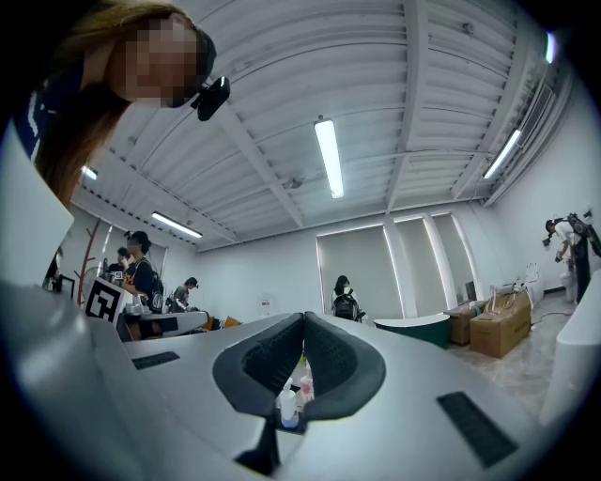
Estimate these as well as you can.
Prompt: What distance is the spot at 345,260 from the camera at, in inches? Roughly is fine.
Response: 130

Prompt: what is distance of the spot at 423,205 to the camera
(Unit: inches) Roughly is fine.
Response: 108

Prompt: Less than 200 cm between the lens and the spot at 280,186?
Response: No

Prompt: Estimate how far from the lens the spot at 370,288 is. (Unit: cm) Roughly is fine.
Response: 290

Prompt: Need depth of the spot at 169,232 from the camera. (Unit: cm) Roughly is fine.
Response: 354

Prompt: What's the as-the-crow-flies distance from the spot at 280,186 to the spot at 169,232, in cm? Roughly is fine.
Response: 407

